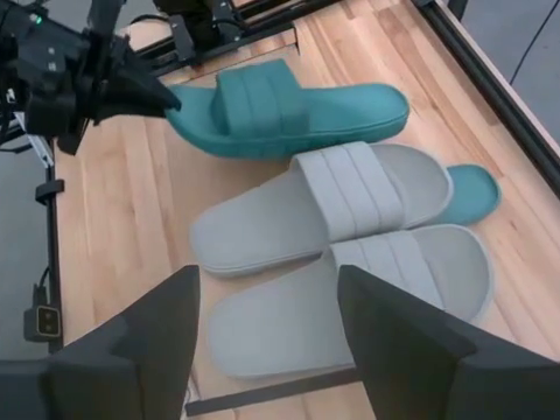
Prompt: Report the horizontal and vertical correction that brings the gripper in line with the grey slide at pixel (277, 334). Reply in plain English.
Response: 24 mm to the right and 164 mm down in the tool frame.

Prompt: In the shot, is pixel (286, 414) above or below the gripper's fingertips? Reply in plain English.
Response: Pixel (286, 414) appears below the gripper's fingertips in the shot.

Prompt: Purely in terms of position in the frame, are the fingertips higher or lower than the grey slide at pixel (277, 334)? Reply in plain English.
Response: In the frame, the fingertips appear higher than the grey slide at pixel (277, 334).

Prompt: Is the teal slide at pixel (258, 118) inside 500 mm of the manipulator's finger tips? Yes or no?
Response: yes

